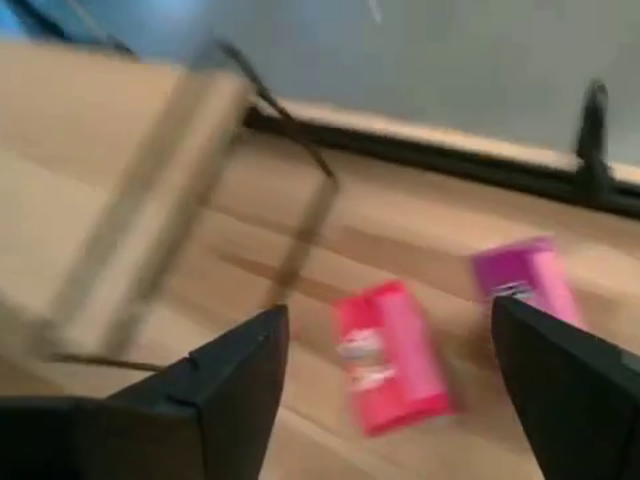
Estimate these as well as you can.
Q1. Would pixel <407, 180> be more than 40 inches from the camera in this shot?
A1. no

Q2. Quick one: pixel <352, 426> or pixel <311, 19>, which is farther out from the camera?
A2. pixel <311, 19>

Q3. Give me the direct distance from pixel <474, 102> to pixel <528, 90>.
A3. approximately 6.0 inches

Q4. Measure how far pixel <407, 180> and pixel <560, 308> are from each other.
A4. approximately 7.5 inches

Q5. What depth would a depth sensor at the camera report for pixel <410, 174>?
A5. approximately 14.8 inches

